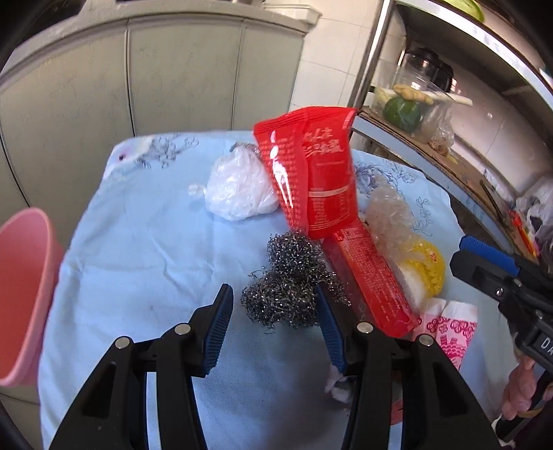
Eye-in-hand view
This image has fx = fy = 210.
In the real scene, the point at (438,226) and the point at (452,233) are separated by 3.4cm, point to point.
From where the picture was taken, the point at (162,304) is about 13.0cm away.
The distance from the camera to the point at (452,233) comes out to 24.7cm.
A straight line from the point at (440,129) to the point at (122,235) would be 69.3cm long.
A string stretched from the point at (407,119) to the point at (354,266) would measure 44.9cm.
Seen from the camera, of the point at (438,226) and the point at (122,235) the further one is the point at (438,226).
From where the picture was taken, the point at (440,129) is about 39.4cm away.
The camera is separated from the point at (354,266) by 15.3cm.
